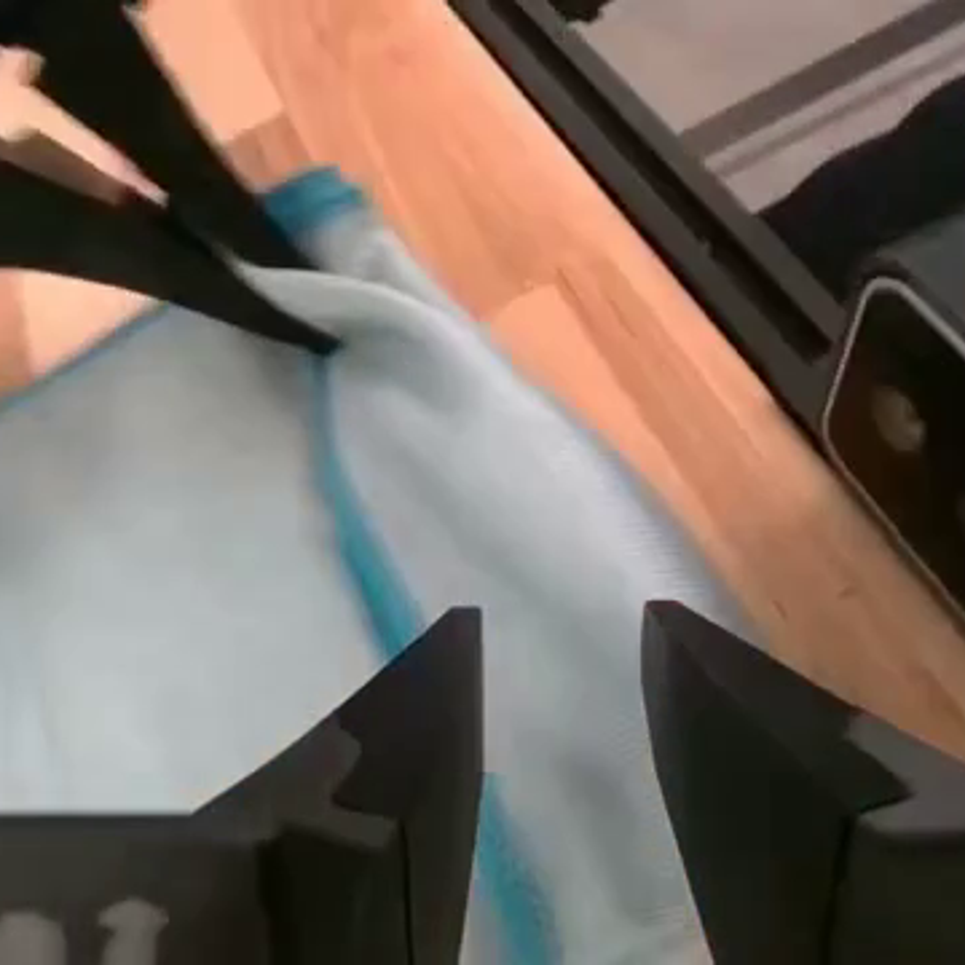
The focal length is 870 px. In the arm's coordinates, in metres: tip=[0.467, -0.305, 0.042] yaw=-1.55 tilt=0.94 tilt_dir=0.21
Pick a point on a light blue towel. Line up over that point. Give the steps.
Light blue towel: at (60, 620)
Where the gripper would land: (599, 732)
Error right in the image: about -0.110 m
Error up in the image: about 0.031 m
Image right, in the arm's axes = (cos(yaw), sin(yaw)) = (cos(-1.55), sin(-1.55)) = (0.021, -1.000)
Image up, in the arm's axes = (-sin(yaw), cos(yaw)) = (1.000, 0.021)
Move = error right * image right + error up * image up = -0.110 * (0.021, -1.000) + 0.031 * (1.000, 0.021) = (0.029, 0.111) m
Target = tip + move = (0.467, -0.305) + (0.029, 0.111) = (0.496, -0.194) m
Distance to move = sqrt(0.029^2 + 0.111^2) = 0.115 m
Already lined up (within 0.02 m)? 0.115 >= 0.02, so no
